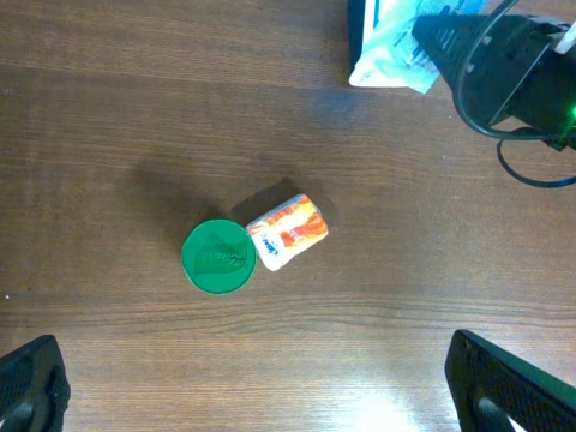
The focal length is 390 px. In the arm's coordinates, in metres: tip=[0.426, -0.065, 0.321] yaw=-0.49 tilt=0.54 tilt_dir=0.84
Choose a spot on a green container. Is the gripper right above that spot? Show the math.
Green container: pixel (217, 247)
Spot straight below the gripper: (217, 273)
Error right in the image ≈ 0.001 m
Error up in the image ≈ 0.022 m
Image right, in the arm's axes = (cos(yaw), sin(yaw)) = (cos(-0.49), sin(-0.49)) = (0.882, -0.471)
Image up, in the arm's axes = (-sin(yaw), cos(yaw)) = (0.471, 0.882)
Move = error right × image right + error up × image up = 0.001 × (0.882, -0.471) + 0.022 × (0.471, 0.882) = (0.011, 0.019) m
New position = tip + move = (0.426, -0.065) + (0.011, 0.019) = (0.437, -0.046) m
Length of the move = √(0.011² + 0.019²) = 0.022 m
Lined up (within 0.02 m)? 0.022 ≥ 0.02, so no
